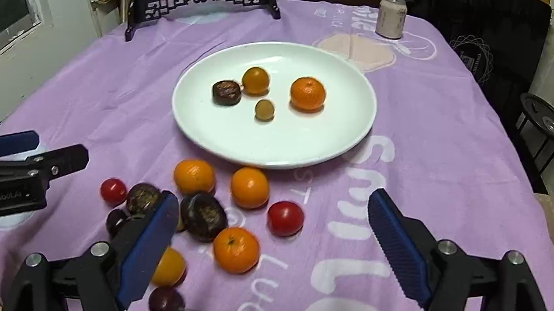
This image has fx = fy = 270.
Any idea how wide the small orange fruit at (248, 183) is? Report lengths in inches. 1.4 in
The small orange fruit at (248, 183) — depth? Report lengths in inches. 9.2 in
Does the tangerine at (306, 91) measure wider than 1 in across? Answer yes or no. yes
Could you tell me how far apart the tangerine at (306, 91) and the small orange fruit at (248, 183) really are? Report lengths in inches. 5.6 in
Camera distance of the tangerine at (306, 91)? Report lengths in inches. 12.7 in
